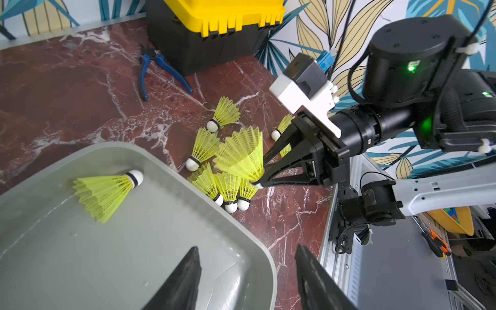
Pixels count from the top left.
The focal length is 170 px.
My fingers reach the tray at 75,263 once I move 23 cm to the left, 14 cm down and 8 cm forward.
The hand is nearer to either the storage box at 202,33 or the neon yellow shuttlecock at 205,147, and that one is the neon yellow shuttlecock.
